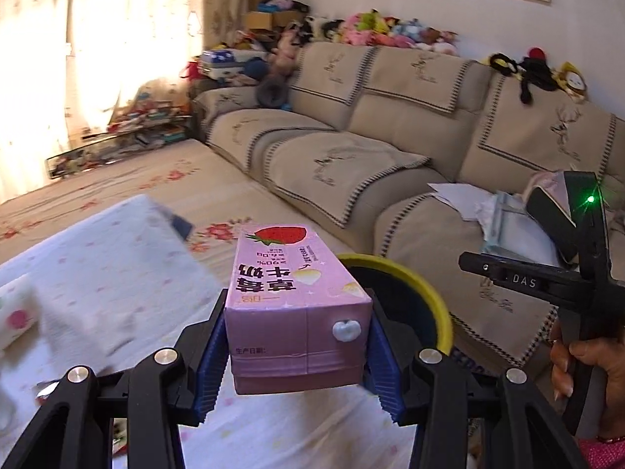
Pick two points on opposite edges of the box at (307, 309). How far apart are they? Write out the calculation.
Real span ≈ 4.7 cm
Opposite edges: (225, 309), (371, 309)
Span in pixels = 371 - 225 = 146 px
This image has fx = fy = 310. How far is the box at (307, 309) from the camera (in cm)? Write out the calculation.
Depth = focal length · real span / span in pixels = 310 · 4.7 / 146 = 10.0 cm
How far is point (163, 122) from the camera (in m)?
2.268
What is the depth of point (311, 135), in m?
1.511
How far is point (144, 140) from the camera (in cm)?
221.6
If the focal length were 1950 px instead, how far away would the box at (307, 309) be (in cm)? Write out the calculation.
Depth = focal length · real span / span in pixels = 1950 · 4.7 / 146 = 62.8 cm
